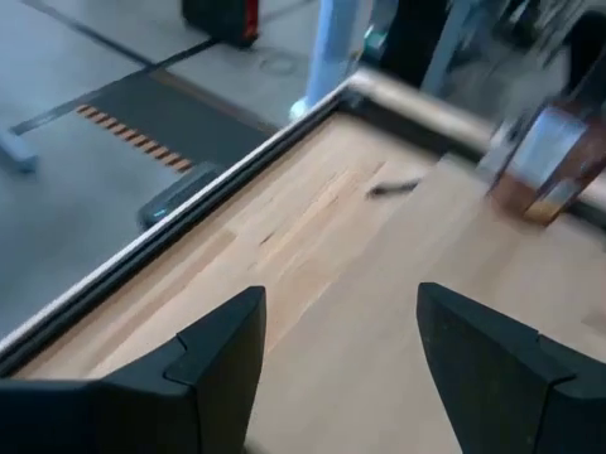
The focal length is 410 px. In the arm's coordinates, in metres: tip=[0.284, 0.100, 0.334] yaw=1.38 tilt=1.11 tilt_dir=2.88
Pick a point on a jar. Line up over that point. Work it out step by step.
Jar: at (551, 159)
Where the gripper would land: below the image
Gap right in the image ≈ 0.248 m
Gap up in the image ≈ 0.258 m
Image right, in the arm's axes = (cos(yaw), sin(yaw)) = (cos(1.38), sin(1.38)) = (0.190, 0.982)
Image up, in the arm's axes = (-sin(yaw), cos(yaw)) = (-0.982, 0.190)
Move = gap right × image right + gap up × image up = 0.248 × (0.190, 0.982) + 0.258 × (-0.982, 0.190) = (-0.206, 0.293) m
Target = tip + move = (0.284, 0.100) + (-0.206, 0.293) = (0.078, 0.393) m
Distance to move = √((-0.206)² + 0.293²) = 0.358 m
Lined up already (within 0.02 m)? 0.358 ≥ 0.02, so no
